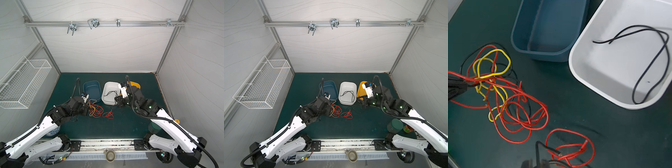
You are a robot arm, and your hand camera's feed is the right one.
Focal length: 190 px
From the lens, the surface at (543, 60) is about eighteen inches away.
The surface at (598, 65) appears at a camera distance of sixteen inches.
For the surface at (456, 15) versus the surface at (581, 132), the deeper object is the surface at (456, 15).
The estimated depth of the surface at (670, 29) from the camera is fifteen inches.
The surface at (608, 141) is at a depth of fifteen inches.
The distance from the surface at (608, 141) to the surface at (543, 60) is eight inches.
